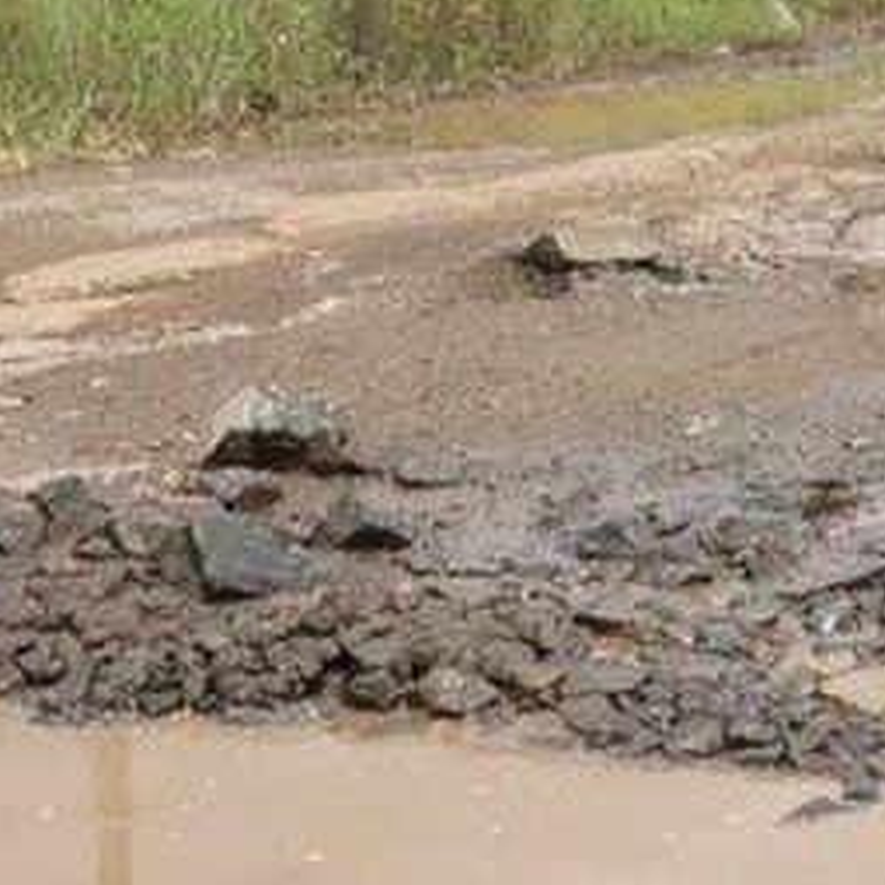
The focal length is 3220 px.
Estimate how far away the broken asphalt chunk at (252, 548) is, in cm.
435.9
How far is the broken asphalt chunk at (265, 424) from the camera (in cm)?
491.8
